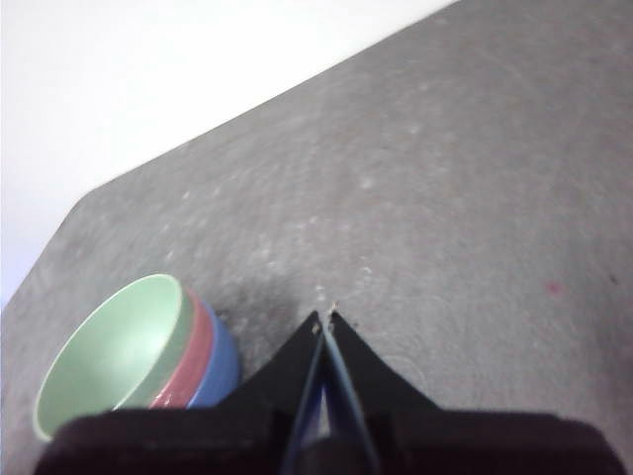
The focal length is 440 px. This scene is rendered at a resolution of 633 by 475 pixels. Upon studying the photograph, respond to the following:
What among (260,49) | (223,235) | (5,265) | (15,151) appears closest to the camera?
(223,235)

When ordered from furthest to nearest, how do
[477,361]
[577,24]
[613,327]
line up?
[577,24] > [477,361] > [613,327]

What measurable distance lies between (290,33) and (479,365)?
62.5 cm

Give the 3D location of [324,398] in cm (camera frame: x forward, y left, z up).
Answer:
(11.4, 0.0, -4.2)

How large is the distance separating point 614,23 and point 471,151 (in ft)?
0.663

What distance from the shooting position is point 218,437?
5.3cm

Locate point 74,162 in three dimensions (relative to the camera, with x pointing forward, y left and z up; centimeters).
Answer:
(98.1, 54.7, 16.1)

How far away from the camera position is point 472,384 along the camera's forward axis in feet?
1.007

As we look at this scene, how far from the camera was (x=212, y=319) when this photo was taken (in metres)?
0.386

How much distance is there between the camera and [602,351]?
27.8 centimetres

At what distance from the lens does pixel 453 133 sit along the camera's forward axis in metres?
0.485

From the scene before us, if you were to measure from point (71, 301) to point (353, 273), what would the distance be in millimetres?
521

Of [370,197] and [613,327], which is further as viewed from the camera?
[370,197]

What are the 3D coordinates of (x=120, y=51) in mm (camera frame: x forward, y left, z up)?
(782, 357, 322)

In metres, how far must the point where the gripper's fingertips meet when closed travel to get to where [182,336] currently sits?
0.234

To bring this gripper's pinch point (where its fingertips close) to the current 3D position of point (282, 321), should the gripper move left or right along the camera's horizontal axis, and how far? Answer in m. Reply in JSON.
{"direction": "left", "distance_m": 0.042}

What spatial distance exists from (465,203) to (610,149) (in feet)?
0.395

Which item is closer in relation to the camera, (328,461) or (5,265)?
(328,461)

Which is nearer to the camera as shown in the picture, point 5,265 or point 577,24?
point 577,24

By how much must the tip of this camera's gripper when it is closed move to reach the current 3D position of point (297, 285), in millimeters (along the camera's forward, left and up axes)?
(329, 28, -26)

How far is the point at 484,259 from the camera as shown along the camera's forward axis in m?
0.363

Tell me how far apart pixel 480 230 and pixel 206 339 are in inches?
9.70

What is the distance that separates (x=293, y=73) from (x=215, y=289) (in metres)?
0.443

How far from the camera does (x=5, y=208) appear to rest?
1097mm

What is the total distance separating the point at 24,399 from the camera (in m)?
0.601

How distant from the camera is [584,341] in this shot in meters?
0.287

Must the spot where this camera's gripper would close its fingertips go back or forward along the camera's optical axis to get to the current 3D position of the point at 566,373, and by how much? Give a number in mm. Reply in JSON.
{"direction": "forward", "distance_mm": 147}
